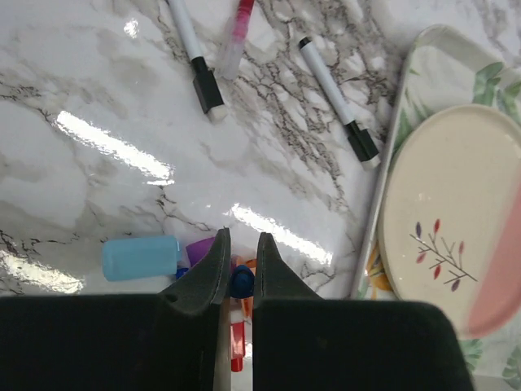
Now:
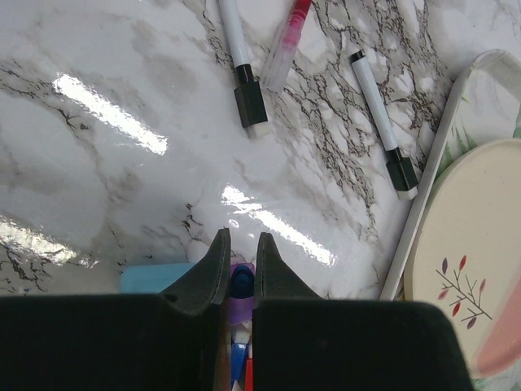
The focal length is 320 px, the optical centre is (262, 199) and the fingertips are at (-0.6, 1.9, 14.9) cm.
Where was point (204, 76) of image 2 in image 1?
[164, 71]
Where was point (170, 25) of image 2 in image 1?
[130, 31]
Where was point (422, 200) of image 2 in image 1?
[384, 167]
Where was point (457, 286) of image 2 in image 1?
[434, 249]
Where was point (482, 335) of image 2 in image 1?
[468, 297]
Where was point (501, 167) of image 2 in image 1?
[461, 132]
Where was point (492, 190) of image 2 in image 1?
[456, 154]
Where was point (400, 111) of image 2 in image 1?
[355, 89]
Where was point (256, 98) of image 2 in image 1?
[210, 85]
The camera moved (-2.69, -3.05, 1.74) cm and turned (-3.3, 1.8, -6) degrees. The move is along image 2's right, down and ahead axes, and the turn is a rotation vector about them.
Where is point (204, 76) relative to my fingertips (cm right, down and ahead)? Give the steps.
In image 1: (164, 71)
Lens distortion: small
Corrected for the turn = (164, 71) rotated by (3.3, -1.8, 6) degrees = (166, 37)
Parallax in y = 37 - 76 = -39 px
Pixels from centre = 37 - 199 = -162 px
Depth = (focal length × move down - pixels from centre × move ahead) / parallax = (320 × (-3.05) - (-162) × 1.74) / (-39) = (-976 - (-281.88)) / (-39) = -694.12 / (-39) = 17.8 cm
Right of the camera = (x - centre x) × depth / focal length = (204 - 262) × 17.8 / 320 = -3.2 cm
Down from the camera = (y - centre y) × depth / focal length = (76 - 199) × 17.8 / 320 = -6.8 cm
Offset = (right, down, depth) - fingertips = (-3.2, -6.8, 17.8) - (-0.6, 1.9, 14.9) = (-2.6, -8.7, 2.9) cm
Would closing now pinch that exact spot? no
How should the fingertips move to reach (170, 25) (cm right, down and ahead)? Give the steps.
In image 1: (130, 31)
Lens distortion: small
Corrected for the turn = (130, 31) rotated by (3.3, -1.8, 6) degrees = (134, -10)
Parallax in x = 134 - 170 = -36 px
Pixels from centre = 134 - 262 = -128 px
Depth = (focal length × move right - pixels from centre × move ahead) / parallax = (320 × (-2.69) - (-128) × 1.74) / (-36) = (-860.8 - (-222.72)) / (-36) = -638.08 / (-36) = 17.7 cm
Right of the camera = (x - centre x) × depth / focal length = (170 - 262) × 17.7 / 320 = -5.1 cm
Down from the camera = (y - centre y) × depth / focal length = (25 - 199) × 17.7 / 320 = -9.6 cm
Offset = (right, down, depth) - fingertips = (-5.1, -9.6, 17.7) - (-0.6, 1.9, 14.9) = (-4.5, -11.5, 2.8) cm
Would closing now pinch that exact spot? no
